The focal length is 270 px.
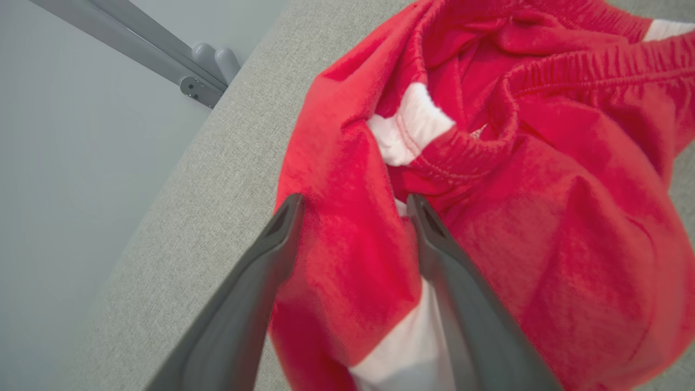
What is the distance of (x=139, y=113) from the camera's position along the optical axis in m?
0.45

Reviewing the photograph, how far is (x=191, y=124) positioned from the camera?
1.722ft

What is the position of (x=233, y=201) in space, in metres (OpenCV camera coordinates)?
(-0.092, 0.012, 0.212)

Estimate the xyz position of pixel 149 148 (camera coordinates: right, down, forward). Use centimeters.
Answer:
(-37.4, -7.2, 48.9)

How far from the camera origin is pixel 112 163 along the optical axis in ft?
1.48

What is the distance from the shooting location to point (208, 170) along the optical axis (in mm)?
237

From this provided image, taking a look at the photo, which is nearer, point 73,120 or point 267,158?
point 267,158

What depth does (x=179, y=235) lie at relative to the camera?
0.749 ft

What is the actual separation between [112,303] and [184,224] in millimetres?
119

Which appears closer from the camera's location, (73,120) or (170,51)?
(73,120)

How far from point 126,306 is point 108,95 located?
345 mm

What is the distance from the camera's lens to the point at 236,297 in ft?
0.21

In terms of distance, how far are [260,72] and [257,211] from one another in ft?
0.45

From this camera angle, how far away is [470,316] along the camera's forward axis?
0.06 metres

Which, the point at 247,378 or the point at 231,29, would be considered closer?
the point at 247,378

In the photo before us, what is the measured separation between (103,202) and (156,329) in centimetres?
40.8

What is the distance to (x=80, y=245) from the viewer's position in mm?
479
